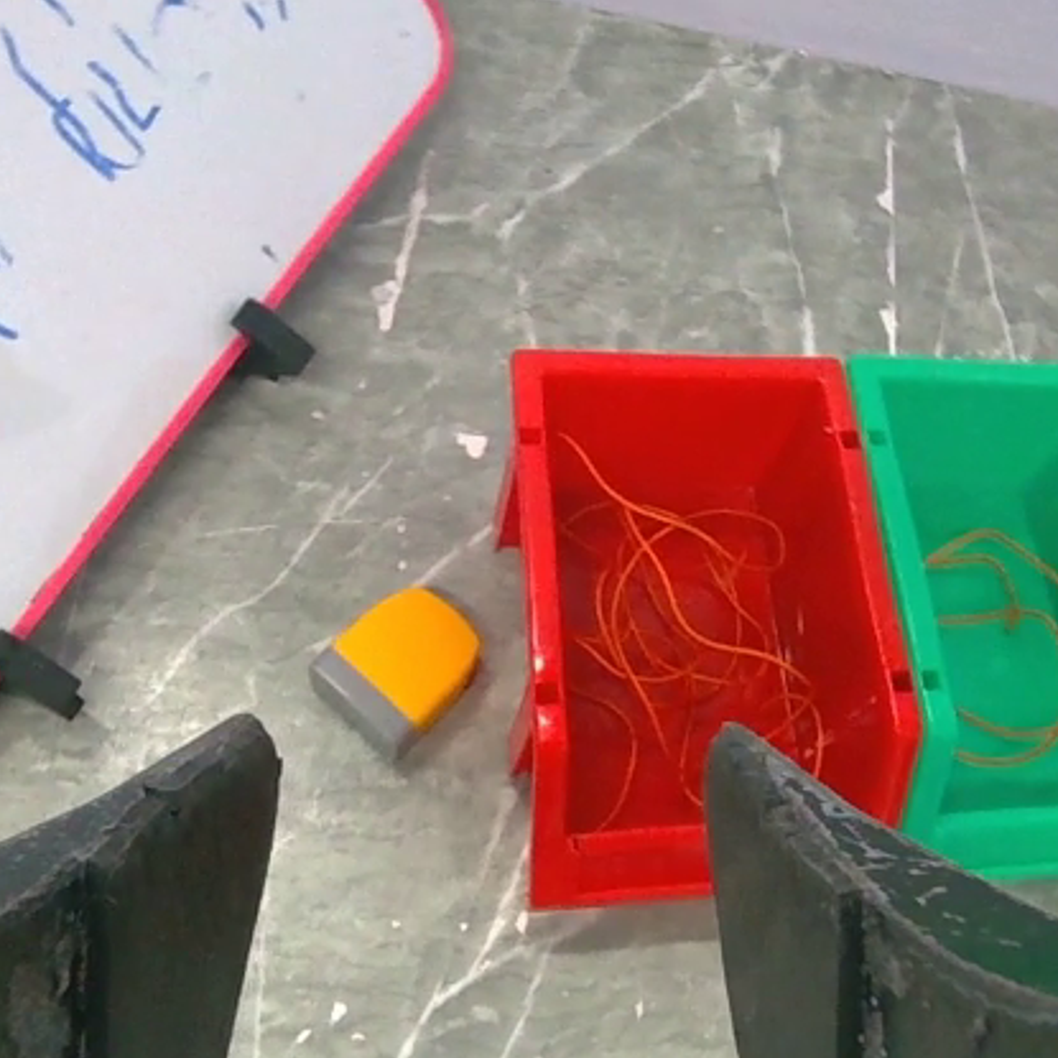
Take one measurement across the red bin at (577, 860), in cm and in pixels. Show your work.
Physical size ~ 11.9 cm
Edges: (527, 630), (894, 613)
Size in pixels = sqrt((894 - 527)**2 + (630 - 613)**2) = 367 px
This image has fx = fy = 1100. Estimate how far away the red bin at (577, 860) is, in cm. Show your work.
Depth = focal length * physical size / size in pixels = 1100 * 11.9 / 367 = 35.7 cm
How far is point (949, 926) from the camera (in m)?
0.080
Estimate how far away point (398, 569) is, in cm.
42.3
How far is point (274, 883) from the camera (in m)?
0.372
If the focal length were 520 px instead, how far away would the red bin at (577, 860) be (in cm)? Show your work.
Depth = focal length * physical size / size in pixels = 520 * 11.9 / 367 = 16.9 cm
